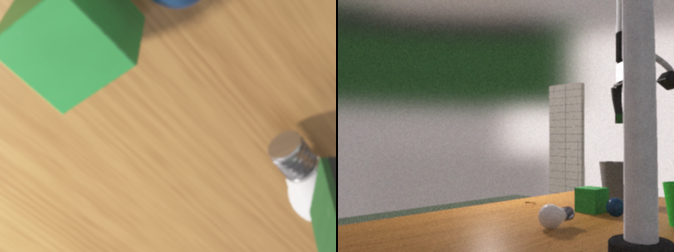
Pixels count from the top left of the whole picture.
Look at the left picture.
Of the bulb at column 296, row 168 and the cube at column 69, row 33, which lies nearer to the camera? Closer: the cube
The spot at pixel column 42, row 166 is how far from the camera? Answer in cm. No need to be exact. Roughly 39 cm from the viewpoint.
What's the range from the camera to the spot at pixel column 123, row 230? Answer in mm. Roughly 435 mm.
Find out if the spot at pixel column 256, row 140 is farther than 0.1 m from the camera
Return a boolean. True
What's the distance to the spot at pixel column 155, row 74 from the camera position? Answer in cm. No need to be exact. Close to 33 cm.
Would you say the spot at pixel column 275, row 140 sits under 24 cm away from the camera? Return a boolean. False
